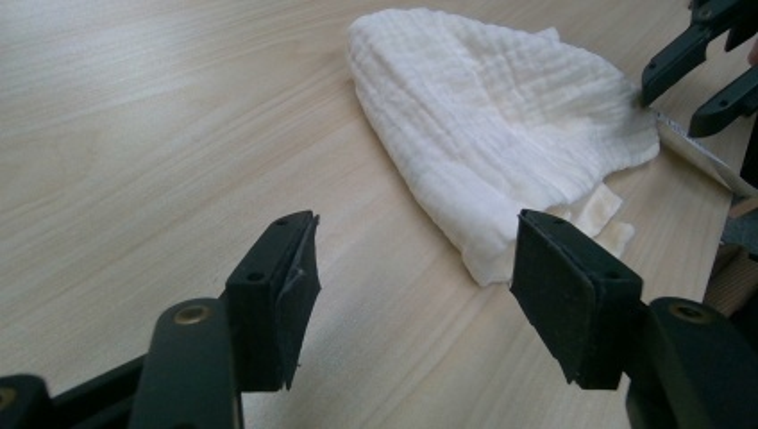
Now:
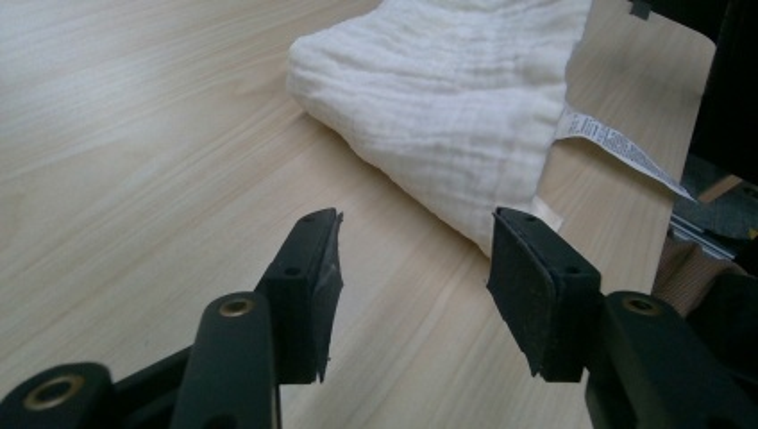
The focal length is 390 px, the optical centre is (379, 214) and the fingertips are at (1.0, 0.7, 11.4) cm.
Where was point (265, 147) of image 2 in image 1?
[312, 115]
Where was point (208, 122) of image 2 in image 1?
[265, 80]
